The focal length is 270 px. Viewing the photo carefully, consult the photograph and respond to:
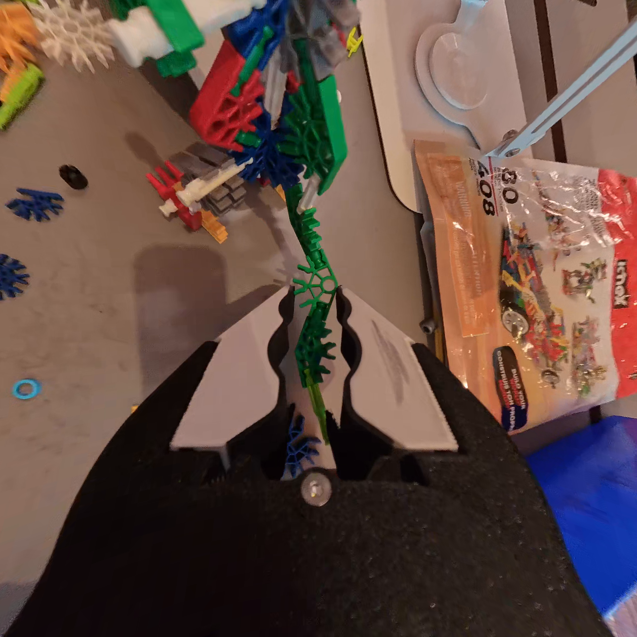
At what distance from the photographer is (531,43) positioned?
0.272 m

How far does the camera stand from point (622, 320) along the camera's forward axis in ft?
0.969

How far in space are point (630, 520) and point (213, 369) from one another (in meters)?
0.246

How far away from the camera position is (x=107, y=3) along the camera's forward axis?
154 millimetres

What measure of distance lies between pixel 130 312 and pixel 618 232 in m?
0.470

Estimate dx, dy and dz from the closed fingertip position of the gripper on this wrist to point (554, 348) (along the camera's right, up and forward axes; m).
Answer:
(0.222, -0.043, 0.099)

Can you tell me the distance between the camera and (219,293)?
0.546 feet

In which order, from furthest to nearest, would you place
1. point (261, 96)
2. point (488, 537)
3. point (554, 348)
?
point (554, 348) > point (261, 96) > point (488, 537)

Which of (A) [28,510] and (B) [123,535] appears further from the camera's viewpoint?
(A) [28,510]

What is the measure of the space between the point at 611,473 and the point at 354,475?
19.3 centimetres

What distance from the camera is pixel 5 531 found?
12.8 cm

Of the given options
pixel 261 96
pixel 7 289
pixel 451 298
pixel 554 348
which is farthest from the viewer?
pixel 554 348

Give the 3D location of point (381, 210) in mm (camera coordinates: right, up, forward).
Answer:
(49, 84, 207)

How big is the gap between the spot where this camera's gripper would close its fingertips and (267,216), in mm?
69

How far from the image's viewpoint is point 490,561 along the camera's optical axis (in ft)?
0.140

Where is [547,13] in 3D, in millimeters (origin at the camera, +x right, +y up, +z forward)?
(243, 323, 283)

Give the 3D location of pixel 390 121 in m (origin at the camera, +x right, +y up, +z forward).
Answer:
(0.057, 0.154, 0.209)

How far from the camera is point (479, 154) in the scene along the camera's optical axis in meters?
0.233

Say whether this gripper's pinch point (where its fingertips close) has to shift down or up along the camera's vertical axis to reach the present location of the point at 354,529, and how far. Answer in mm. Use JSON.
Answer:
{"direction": "down", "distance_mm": 51}

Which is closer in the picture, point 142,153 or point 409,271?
point 142,153

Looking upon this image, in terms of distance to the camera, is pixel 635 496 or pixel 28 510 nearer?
pixel 28 510

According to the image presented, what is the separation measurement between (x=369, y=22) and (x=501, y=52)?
14.0 cm

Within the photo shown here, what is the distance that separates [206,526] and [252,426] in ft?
0.074

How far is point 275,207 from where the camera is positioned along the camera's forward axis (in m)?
0.180

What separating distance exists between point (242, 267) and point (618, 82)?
504 mm

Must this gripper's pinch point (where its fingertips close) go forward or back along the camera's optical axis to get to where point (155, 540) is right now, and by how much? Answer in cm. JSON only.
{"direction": "back", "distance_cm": 10.8}

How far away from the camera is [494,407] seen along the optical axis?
208 millimetres
